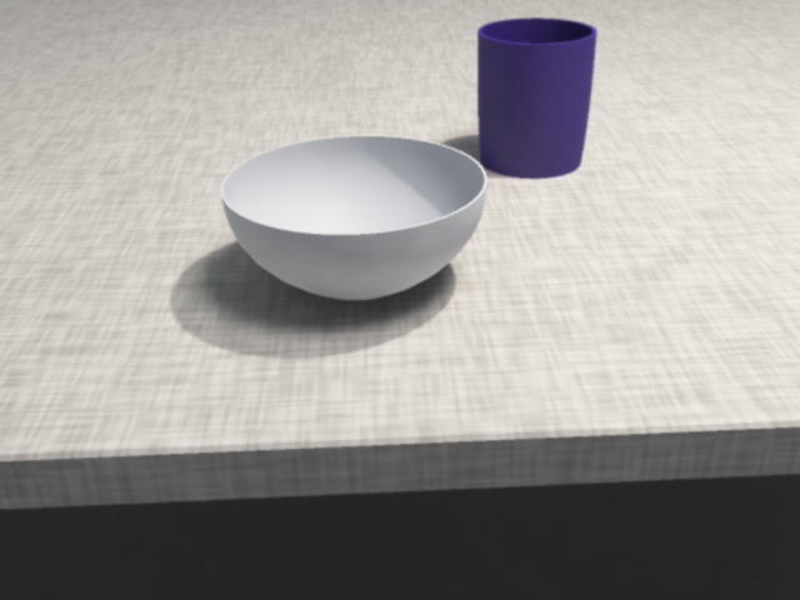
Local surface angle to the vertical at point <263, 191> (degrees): 20 degrees
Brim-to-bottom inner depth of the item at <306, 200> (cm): 5.4 cm
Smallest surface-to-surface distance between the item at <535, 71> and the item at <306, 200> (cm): 10.5 cm
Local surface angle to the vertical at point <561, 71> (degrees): 1 degree
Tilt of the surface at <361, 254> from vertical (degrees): 10 degrees
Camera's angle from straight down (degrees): 61 degrees
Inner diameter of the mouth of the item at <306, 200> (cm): 14.0 cm
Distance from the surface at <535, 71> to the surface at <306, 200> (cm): 18.0 cm
